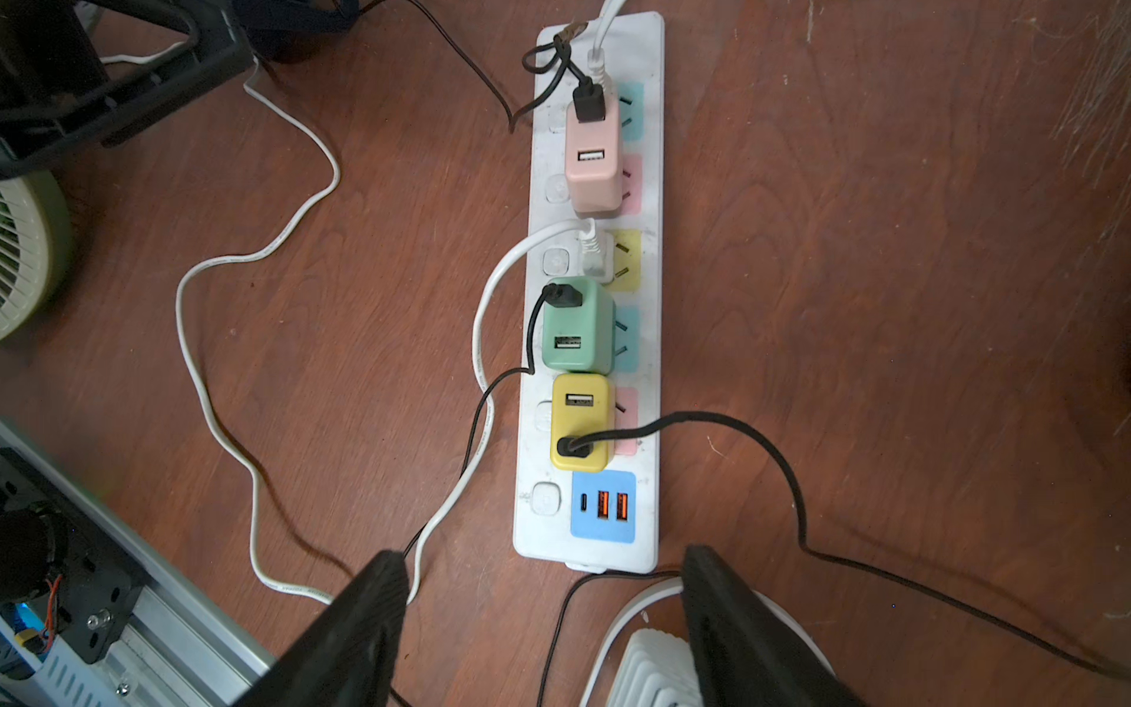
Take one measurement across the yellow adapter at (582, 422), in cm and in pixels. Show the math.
Real size ≈ 2.9 cm
Endpoints: (551, 421), (614, 424)
Size in the image = √((614 - 551)² + (424 - 421)²) = 63 px
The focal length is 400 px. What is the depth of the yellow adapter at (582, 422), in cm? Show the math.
Distance = focal length · real size / size in the image = 400 · 2.9 / 63 = 18.4 cm
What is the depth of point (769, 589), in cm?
21.6
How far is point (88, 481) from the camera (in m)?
0.323
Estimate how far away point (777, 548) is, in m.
0.217
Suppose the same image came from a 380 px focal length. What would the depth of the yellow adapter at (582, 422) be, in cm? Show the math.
Distance = focal length · real size / size in the image = 380 · 2.9 / 63 = 17.5 cm
